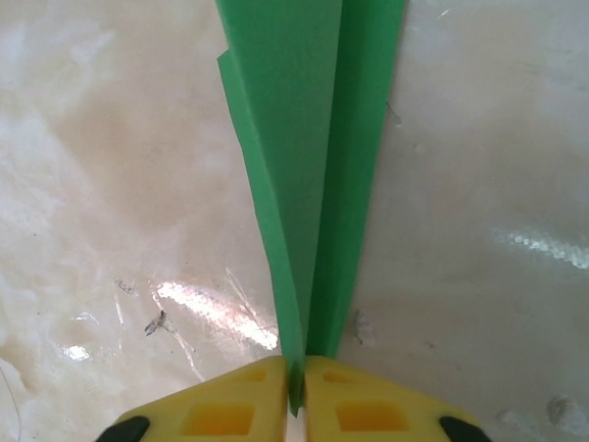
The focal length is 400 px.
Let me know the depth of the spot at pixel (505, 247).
8.7 cm from the camera.

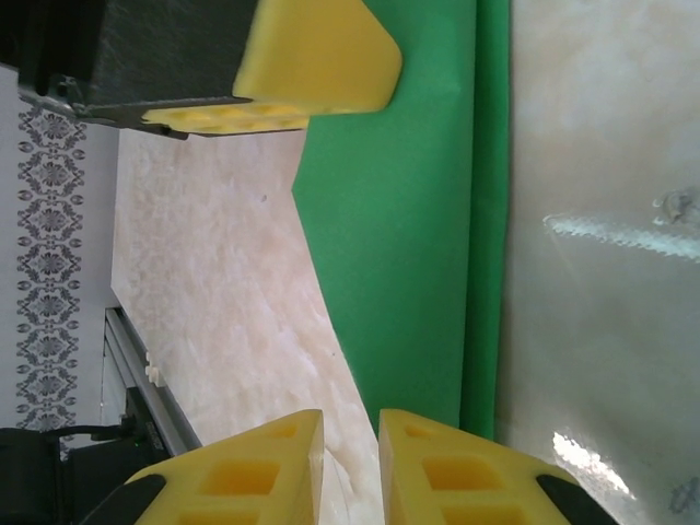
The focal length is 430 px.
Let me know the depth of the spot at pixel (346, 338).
10.4 cm from the camera.

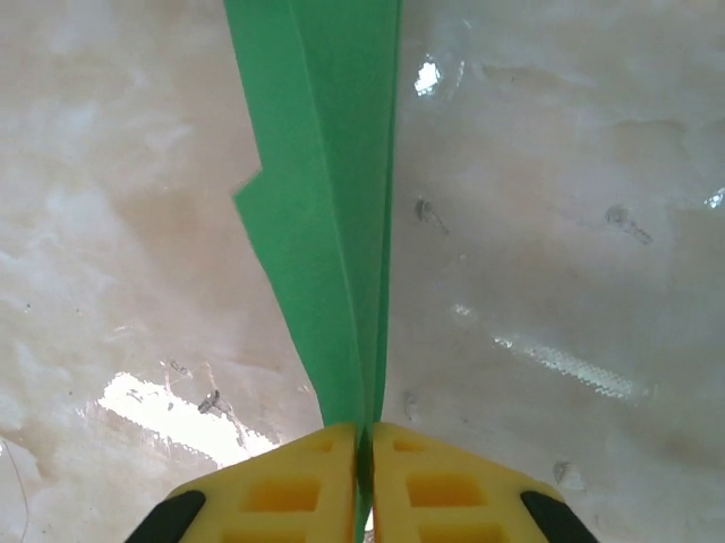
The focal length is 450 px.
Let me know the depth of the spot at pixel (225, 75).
12.9 cm from the camera.

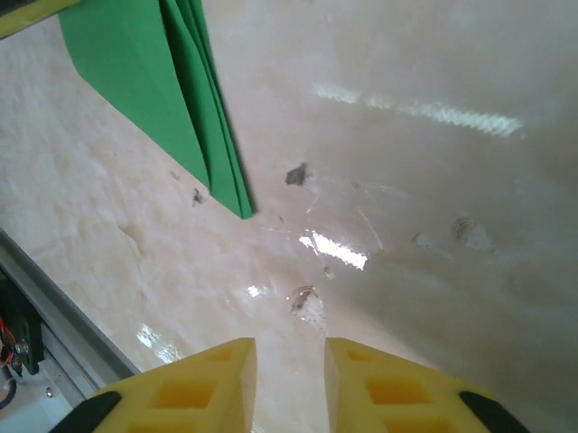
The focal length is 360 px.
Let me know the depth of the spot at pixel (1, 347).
36.6 cm from the camera.

